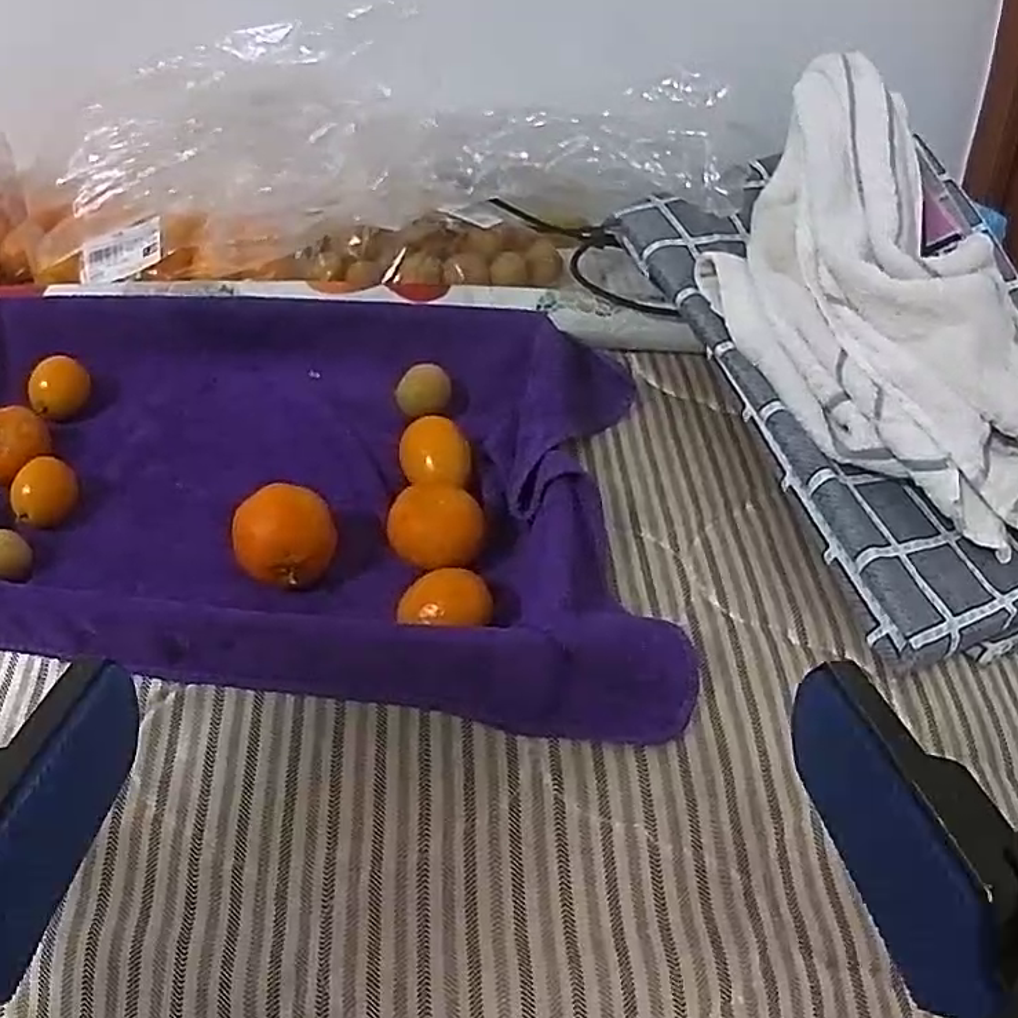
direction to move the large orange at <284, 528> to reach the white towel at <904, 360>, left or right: right
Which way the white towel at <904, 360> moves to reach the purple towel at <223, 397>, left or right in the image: left.
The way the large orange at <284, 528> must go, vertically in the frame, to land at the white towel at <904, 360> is up.
